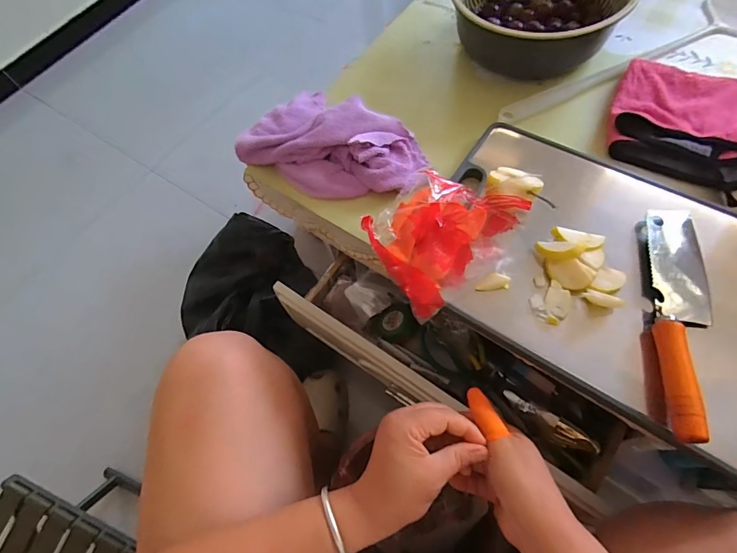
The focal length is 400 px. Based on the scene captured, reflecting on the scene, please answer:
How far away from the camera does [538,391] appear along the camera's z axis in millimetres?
649

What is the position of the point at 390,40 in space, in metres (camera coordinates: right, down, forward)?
(0.032, -0.345, 0.592)

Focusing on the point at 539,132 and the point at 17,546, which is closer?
the point at 539,132

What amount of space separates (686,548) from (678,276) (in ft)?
0.749

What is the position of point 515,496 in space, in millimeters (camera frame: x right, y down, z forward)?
(114, 171, 314)

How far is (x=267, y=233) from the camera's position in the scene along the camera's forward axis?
2.456 feet

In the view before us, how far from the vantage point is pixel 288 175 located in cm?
50.3

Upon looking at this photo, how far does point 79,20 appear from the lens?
1.563 m

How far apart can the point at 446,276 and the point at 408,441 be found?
154mm

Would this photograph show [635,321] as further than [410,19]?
No

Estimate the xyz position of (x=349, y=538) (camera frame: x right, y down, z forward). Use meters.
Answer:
(-0.015, 0.211, 0.326)

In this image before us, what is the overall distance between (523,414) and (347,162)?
447 millimetres

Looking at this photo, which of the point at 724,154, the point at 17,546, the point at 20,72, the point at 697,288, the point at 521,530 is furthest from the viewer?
the point at 20,72

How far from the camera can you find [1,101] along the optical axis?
148.1 centimetres

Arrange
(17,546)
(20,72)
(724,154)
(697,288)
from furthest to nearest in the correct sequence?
(20,72) → (17,546) → (724,154) → (697,288)

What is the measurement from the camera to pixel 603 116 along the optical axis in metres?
0.492

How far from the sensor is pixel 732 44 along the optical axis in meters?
0.525

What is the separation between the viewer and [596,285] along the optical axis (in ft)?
1.248

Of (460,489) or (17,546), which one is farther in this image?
(17,546)

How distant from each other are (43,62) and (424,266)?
6.232ft

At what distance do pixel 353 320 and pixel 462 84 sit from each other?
41.1 centimetres

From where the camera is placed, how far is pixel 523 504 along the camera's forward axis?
0.308m

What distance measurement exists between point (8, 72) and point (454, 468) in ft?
6.693
